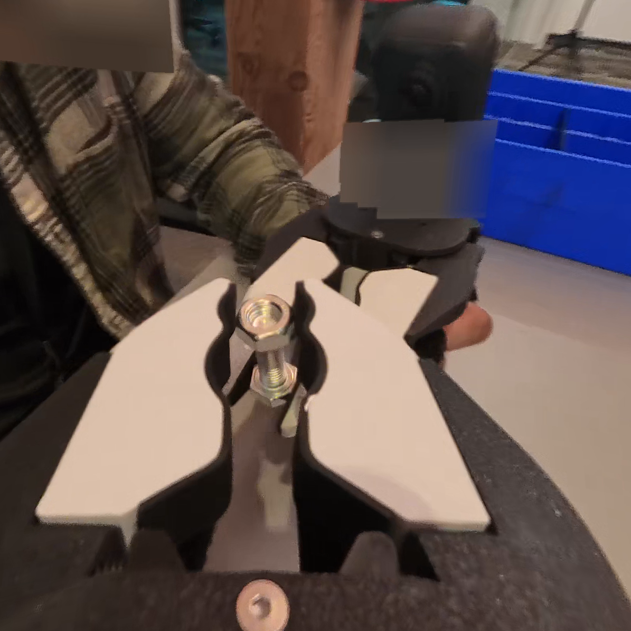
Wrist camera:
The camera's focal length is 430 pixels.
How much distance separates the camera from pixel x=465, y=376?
13.4 in
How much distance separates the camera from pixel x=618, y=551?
10.3 in
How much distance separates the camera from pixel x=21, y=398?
12.8 in
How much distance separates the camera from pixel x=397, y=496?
2.7 in
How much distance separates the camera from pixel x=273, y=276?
7.5 in
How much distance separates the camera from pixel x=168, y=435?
2.8 in
